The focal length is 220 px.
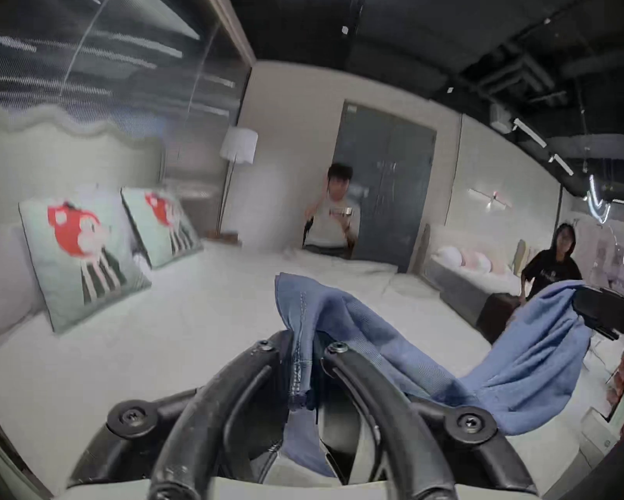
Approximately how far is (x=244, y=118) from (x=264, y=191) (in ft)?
3.590

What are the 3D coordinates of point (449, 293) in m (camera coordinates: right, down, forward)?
(1.582, 0.511, 2.209)

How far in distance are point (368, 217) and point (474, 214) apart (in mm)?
1877

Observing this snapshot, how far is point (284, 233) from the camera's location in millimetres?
2943

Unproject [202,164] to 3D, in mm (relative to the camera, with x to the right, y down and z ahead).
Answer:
(-1134, -873, 1985)

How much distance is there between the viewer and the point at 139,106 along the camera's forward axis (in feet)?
2.931

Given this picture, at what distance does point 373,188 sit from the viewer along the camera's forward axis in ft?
9.392

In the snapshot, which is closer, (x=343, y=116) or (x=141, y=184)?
(x=141, y=184)

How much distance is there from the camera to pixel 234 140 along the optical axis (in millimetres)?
1913

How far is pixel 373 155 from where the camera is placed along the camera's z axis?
108.28 inches

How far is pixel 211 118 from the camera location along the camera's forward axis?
188.6 centimetres

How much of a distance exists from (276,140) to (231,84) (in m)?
0.969

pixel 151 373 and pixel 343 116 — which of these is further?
pixel 343 116

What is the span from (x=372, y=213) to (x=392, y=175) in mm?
610

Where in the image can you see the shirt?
(529, 372)

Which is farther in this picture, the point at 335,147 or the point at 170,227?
the point at 335,147

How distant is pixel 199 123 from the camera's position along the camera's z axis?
170.1 cm

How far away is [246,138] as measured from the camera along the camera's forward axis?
1942 millimetres
